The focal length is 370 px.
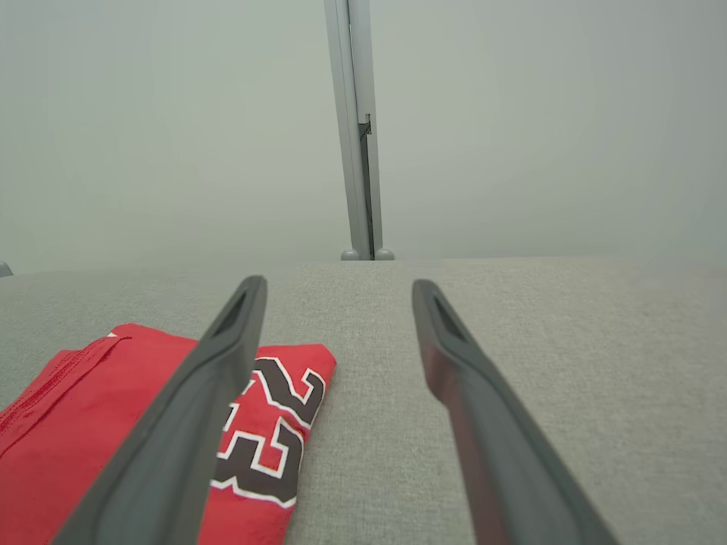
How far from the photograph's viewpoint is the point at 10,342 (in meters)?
0.346

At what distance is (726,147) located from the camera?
577mm

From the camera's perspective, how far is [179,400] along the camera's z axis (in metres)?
0.066

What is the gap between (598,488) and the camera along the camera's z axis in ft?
0.637

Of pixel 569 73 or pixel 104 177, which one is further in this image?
pixel 104 177

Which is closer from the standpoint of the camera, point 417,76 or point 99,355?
point 99,355

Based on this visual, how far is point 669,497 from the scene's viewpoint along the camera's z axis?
0.188 m

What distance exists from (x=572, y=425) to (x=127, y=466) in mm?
245

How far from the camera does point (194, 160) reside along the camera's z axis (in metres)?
0.705

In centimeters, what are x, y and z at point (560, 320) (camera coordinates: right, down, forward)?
(16.5, 4.0, 31.6)

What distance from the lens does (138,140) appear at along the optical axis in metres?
0.700

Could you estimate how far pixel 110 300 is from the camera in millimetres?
407

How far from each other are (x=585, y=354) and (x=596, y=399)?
0.145 feet

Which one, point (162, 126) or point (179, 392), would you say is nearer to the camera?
point (179, 392)

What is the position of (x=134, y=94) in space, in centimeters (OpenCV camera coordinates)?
(-43.3, -33.6, 65.7)

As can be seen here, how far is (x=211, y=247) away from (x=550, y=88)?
0.703 metres

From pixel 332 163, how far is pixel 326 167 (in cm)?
1.2

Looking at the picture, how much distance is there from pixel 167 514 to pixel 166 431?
1.3cm

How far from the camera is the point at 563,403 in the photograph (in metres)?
0.241

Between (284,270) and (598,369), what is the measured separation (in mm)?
328

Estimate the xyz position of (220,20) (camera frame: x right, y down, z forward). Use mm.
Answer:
(-237, -418, 582)

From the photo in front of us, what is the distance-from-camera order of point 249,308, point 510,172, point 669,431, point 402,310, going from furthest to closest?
point 510,172, point 402,310, point 669,431, point 249,308

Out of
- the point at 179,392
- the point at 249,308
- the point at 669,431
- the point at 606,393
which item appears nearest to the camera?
the point at 179,392
